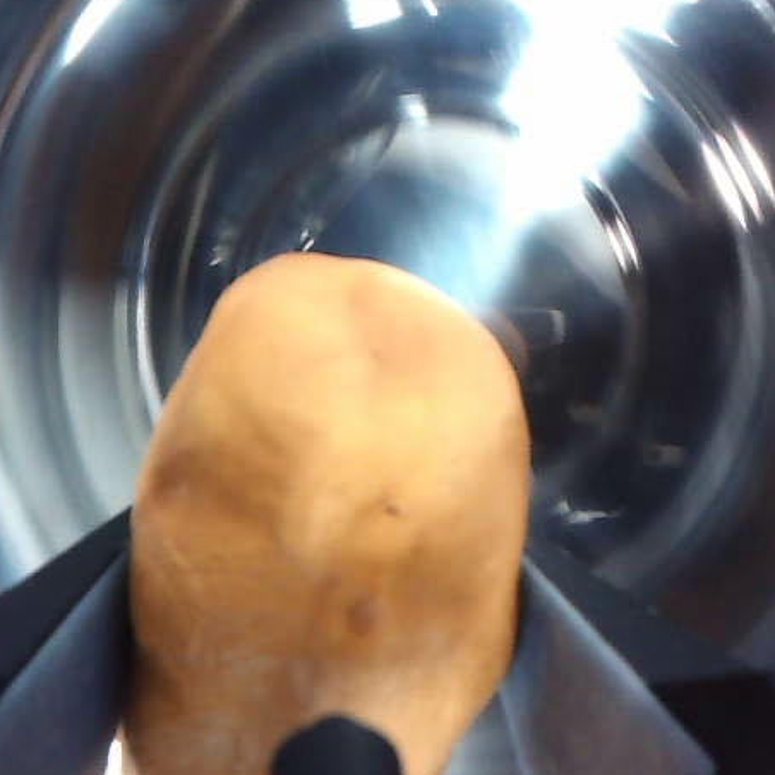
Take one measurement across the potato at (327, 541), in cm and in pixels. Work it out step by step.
Real size ≈ 5.7 cm
Endpoints: (317, 721), (344, 257)
Size in the image = √((344 - 317)² + (721 - 257)²) = 465 px
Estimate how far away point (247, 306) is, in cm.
9.6
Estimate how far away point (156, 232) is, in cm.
23.9
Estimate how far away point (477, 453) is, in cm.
9.3
